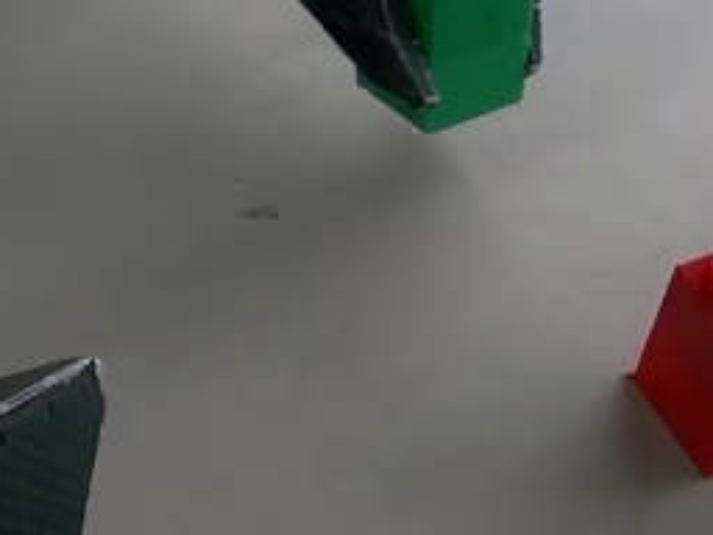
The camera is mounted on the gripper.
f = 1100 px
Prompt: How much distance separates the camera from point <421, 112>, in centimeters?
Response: 25.8 centimeters

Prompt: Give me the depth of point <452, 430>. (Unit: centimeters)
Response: 22.3 centimeters

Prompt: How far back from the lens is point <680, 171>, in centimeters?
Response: 27.8 centimeters

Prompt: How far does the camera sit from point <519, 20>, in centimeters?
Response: 25.5 centimeters

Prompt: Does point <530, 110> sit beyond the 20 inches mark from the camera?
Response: no

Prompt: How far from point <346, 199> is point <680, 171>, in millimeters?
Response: 86 millimeters

